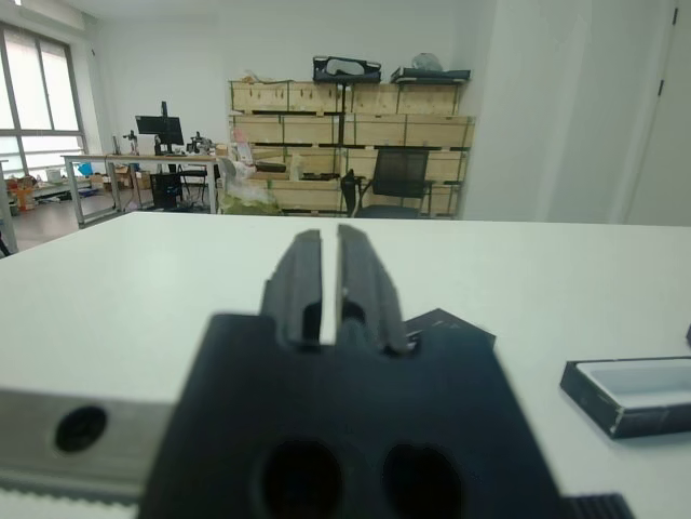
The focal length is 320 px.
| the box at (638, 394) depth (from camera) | 19.2 cm |
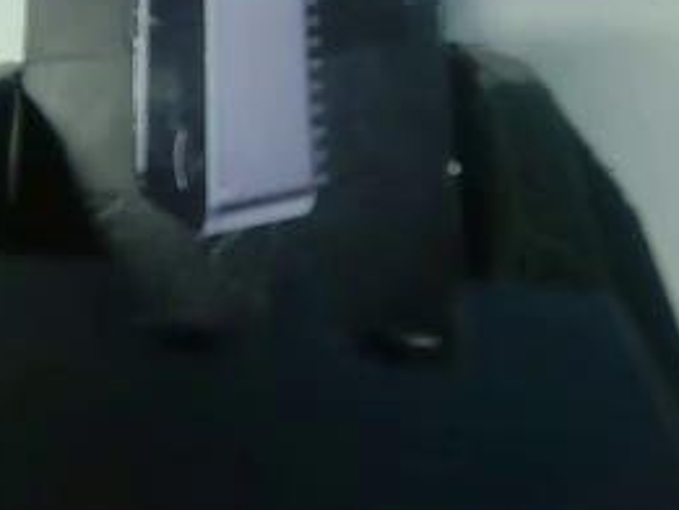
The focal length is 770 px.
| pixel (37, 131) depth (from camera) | 9.0 cm |
